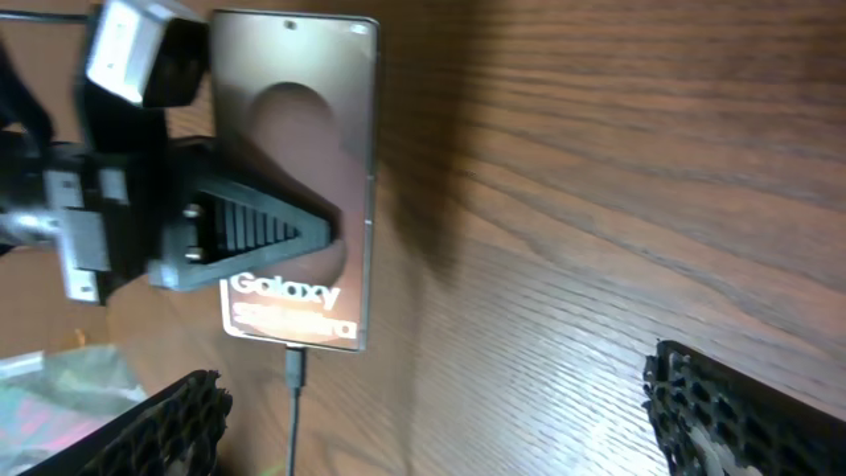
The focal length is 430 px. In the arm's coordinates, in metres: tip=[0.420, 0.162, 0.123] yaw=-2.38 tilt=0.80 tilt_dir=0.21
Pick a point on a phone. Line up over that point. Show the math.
Phone: pixel (295, 61)
Going straight down, the gripper lands at: (611, 306)
Gap right in the image ≈ -0.102 m
Gap up in the image ≈ 0.105 m
Image right, in the arm's axes = (cos(yaw), sin(yaw)) = (cos(-2.38), sin(-2.38)) = (-0.724, -0.690)
Image up, in the arm's axes = (-sin(yaw), cos(yaw)) = (0.690, -0.724)
Move = gap right × image right + gap up × image up = -0.102 × (-0.724, -0.690) + 0.105 × (0.690, -0.724) = (0.146, -0.006) m
Target = tip + move = (0.420, 0.162) + (0.146, -0.006) = (0.566, 0.156) m
Length of the move = √(0.146² + (-0.006)²) = 0.146 m
Lined up already (within 0.02 m)? 0.146 ≥ 0.02, so no
